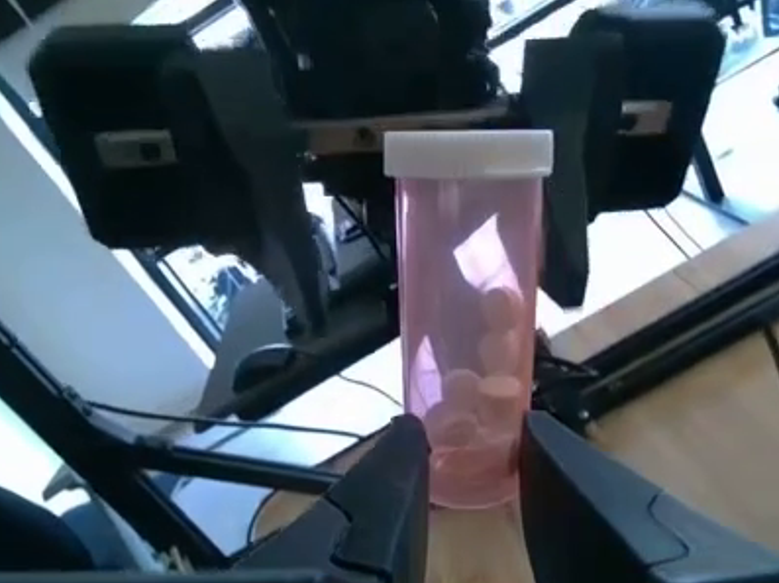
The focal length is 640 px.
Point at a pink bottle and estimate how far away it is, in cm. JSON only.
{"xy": [469, 173], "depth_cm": 9.4}
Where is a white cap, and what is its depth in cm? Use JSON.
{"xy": [426, 154], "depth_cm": 9.4}
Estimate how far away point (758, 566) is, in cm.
5.8
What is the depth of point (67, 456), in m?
0.567
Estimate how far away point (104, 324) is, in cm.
339.3
